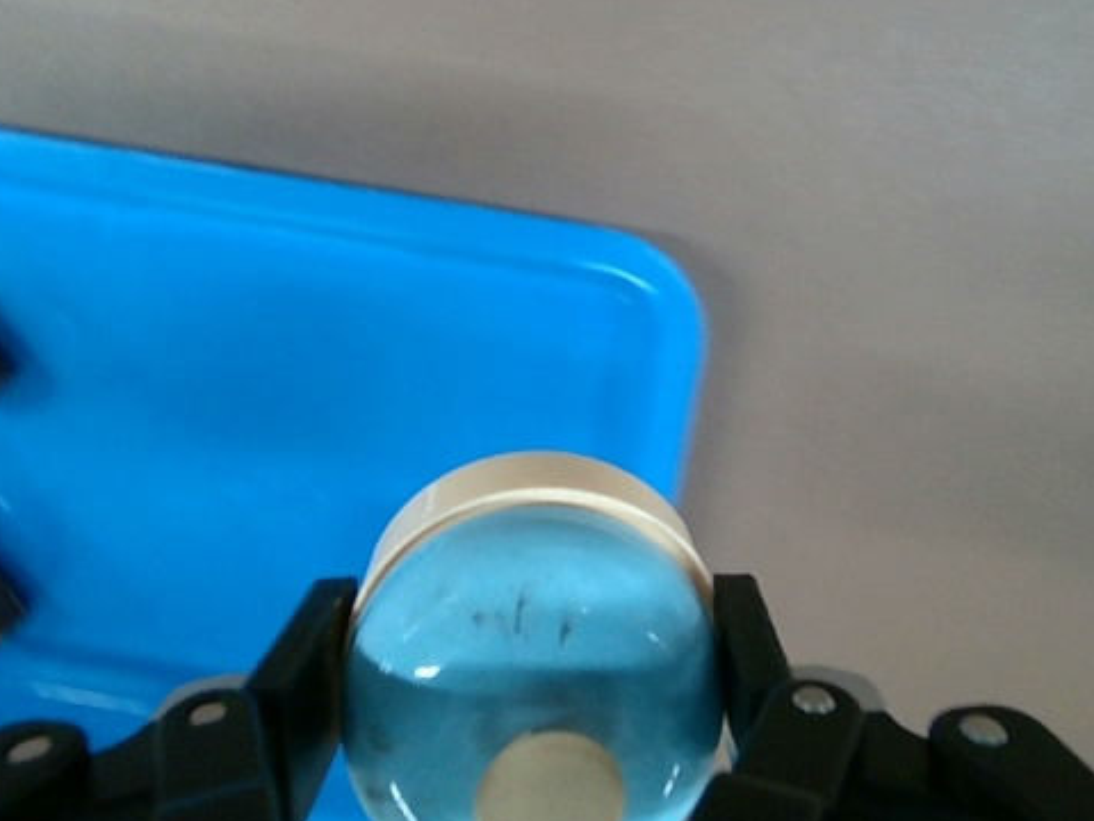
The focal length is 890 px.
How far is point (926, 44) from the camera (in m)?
0.30
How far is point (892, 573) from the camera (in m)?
0.34
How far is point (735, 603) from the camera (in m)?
0.14
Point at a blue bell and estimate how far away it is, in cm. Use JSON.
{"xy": [534, 664], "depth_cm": 12.0}
